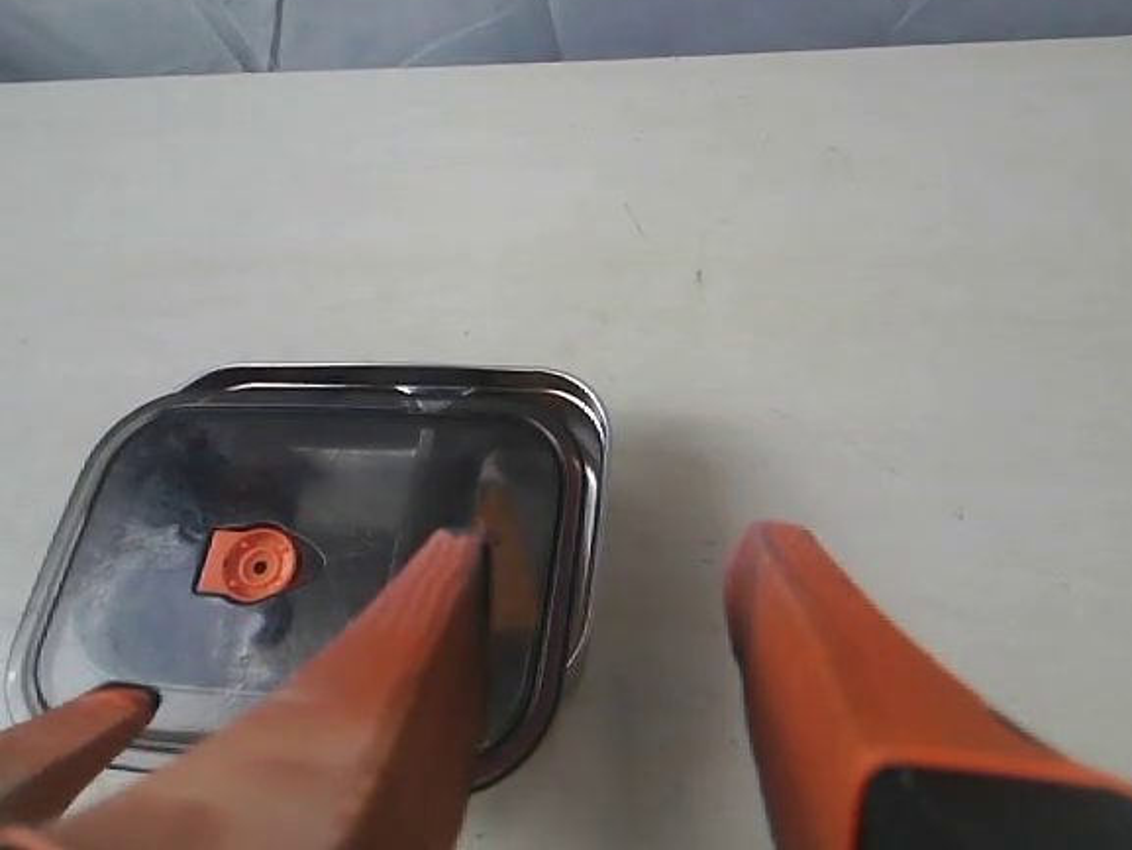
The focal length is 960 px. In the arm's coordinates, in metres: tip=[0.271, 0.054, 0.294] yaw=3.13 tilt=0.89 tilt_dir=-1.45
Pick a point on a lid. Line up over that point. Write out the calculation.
Lid: pixel (242, 515)
Spot straight below the gripper: (729, 813)
Gap right in the image ≈ -0.196 m
Gap up in the image ≈ 0.109 m
Image right, in the arm's axes = (cos(yaw), sin(yaw)) = (cos(3.13), sin(3.13)) = (-1.000, 0.012)
Image up, in the arm's axes = (-sin(yaw), cos(yaw)) = (-0.012, -1.000)
Move = gap right × image right + gap up × image up = -0.196 × (-1.000, 0.012) + 0.109 × (-0.012, -1.000) = (0.195, -0.111) m
New position = tip + move = (0.271, 0.054) + (0.195, -0.111) = (0.466, -0.057) m
Distance to move = √(0.195² + (-0.111)²) = 0.224 m
Lined up already (within 0.02 m)? 0.224 ≥ 0.02, so no
